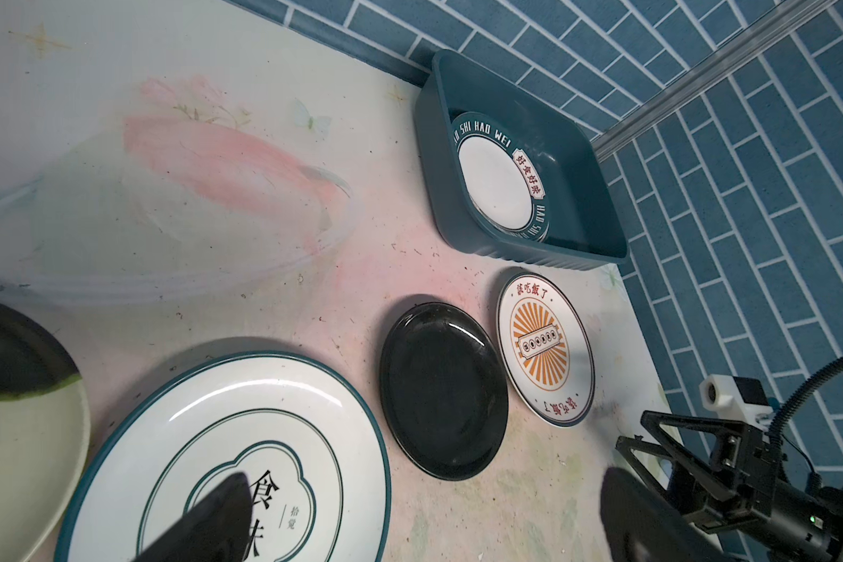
Input: What lateral offset do the fingertips have to make up to be aligned with the black plate at (440, 367)?
Output: Right 1.9 cm.
Input: Should the TCP slide left or right to align with the white plate at (266, 416)?
Output: Left.
Input: How far away from the viewer does the black plate at (440, 367) sit?
Output: Approx. 35.0 cm.
